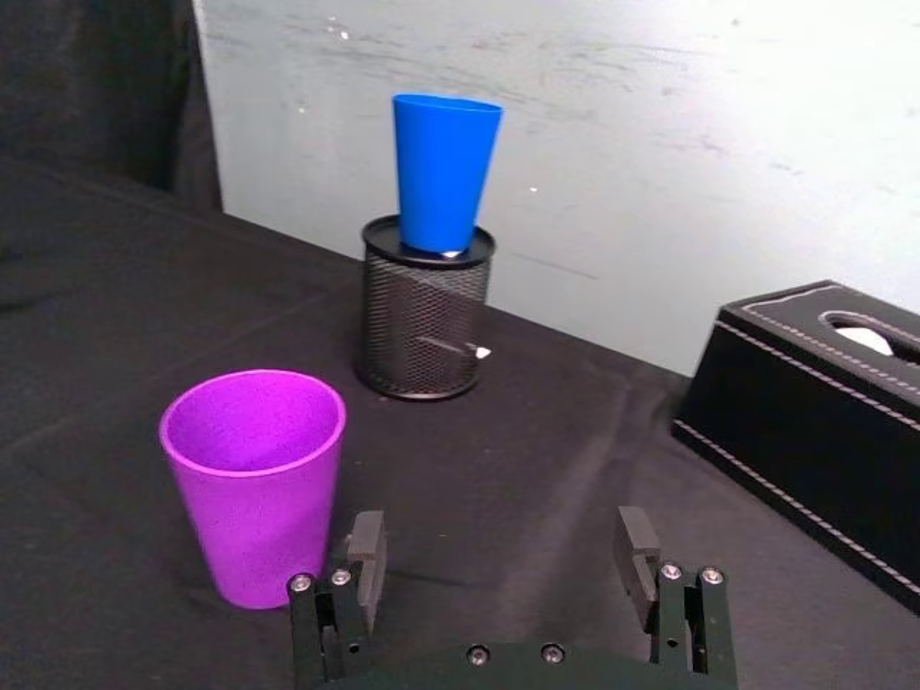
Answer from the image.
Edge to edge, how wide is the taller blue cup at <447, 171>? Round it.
Close to 2 inches.
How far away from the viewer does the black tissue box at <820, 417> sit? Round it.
Approximately 11 inches.
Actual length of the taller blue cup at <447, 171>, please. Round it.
Approximately 4 inches.
